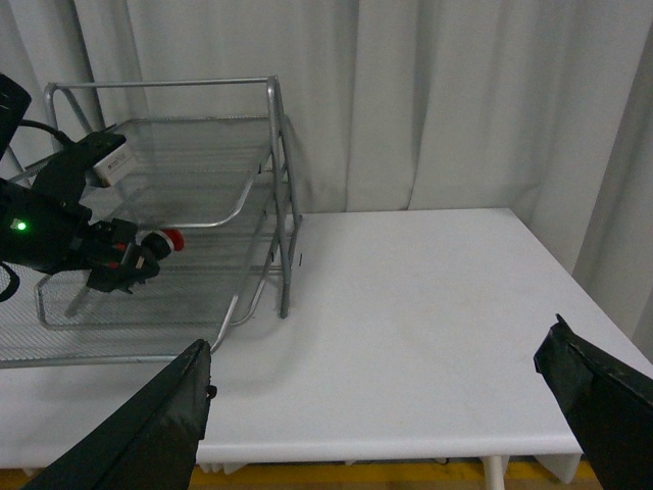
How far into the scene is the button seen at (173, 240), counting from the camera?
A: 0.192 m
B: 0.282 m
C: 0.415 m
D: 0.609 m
C
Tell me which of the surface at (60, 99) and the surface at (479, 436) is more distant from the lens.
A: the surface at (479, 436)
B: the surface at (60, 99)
B
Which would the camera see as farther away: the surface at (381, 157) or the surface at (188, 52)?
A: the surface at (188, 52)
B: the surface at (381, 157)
B
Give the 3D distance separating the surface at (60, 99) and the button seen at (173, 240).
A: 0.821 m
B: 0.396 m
B
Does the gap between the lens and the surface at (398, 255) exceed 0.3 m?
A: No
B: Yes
B
